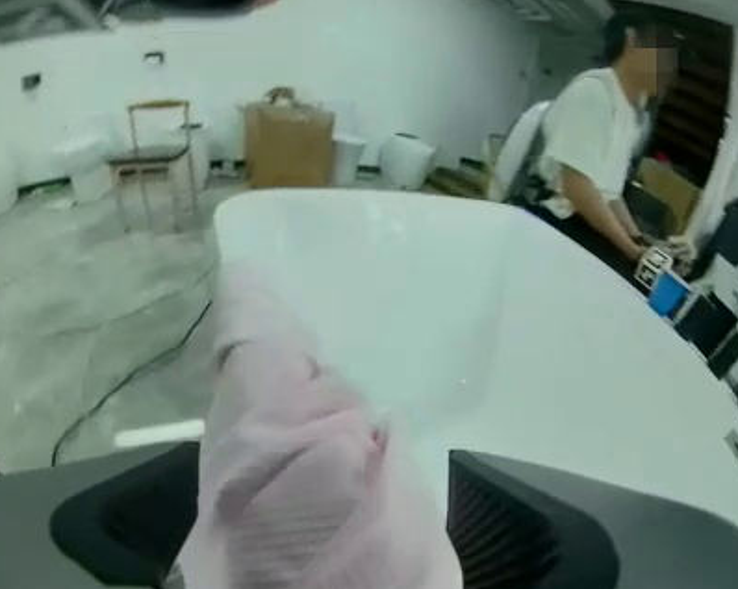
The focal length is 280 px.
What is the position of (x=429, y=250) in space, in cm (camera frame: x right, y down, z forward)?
(11.9, -8.6, 54.9)

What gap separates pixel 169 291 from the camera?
0.89 meters

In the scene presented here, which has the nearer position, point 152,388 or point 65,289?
point 152,388

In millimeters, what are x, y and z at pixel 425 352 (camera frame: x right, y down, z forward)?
(129, 130, 620)

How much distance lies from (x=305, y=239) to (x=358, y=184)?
2314mm

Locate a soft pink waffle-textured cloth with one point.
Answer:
(306, 586)

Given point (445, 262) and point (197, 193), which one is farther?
point (197, 193)

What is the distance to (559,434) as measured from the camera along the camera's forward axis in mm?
525

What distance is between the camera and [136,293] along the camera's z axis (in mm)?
834

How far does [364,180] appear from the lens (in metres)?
2.67

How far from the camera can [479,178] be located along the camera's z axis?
10.413 feet

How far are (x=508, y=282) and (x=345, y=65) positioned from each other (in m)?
2.65

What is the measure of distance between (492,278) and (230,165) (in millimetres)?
2419

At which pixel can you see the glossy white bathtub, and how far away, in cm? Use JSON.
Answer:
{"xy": [466, 308], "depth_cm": 63.8}

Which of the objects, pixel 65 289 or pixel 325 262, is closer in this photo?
pixel 325 262

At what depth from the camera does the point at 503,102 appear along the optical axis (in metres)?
3.15

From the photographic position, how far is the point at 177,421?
54.8 centimetres

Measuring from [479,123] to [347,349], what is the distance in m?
3.79

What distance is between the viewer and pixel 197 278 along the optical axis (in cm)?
99.3
